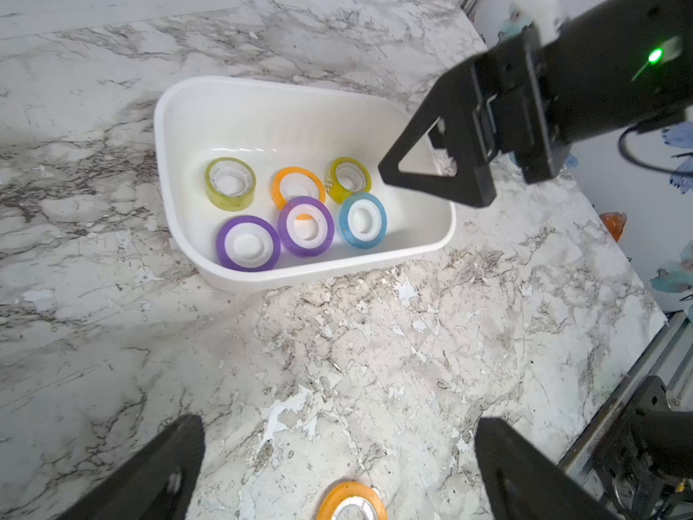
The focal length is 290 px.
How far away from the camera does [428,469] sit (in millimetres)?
246

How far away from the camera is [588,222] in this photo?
512 millimetres

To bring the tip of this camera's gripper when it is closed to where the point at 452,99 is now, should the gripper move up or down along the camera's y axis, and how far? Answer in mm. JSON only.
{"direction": "up", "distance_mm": 127}

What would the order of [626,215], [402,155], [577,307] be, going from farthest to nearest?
[626,215] → [577,307] → [402,155]

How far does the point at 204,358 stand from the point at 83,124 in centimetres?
20.9

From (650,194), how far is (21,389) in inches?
32.28

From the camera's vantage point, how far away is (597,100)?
132 millimetres

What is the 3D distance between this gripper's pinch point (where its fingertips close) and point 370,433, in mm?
168

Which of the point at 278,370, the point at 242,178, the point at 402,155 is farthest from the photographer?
the point at 242,178

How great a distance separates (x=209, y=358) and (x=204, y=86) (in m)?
0.192

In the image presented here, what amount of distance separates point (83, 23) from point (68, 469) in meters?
0.344

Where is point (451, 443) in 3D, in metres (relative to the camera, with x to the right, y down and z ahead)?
(0.094, 0.155, 0.263)

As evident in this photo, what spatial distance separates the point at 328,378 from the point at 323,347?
0.024 m

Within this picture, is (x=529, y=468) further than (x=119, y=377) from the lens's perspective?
No

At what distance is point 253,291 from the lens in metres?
0.242

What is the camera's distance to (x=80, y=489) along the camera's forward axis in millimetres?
162

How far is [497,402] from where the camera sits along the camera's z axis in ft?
0.984

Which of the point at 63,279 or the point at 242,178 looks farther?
the point at 242,178

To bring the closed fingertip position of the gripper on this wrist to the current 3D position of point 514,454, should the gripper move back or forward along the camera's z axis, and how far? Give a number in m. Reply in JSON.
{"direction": "back", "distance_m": 0.019}

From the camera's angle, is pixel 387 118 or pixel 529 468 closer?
pixel 529 468

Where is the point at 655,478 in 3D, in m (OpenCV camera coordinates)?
(0.329, 0.218, 0.315)

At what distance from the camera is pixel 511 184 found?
0.460 m

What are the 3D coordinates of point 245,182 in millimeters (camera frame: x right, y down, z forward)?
(-93, -66, 266)

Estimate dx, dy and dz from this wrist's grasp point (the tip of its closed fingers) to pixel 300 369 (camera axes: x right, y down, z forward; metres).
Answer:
(-0.035, 0.032, 0.141)

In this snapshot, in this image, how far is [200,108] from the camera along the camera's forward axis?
0.230 m

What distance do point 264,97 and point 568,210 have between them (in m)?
0.511

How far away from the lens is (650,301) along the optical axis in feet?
1.627
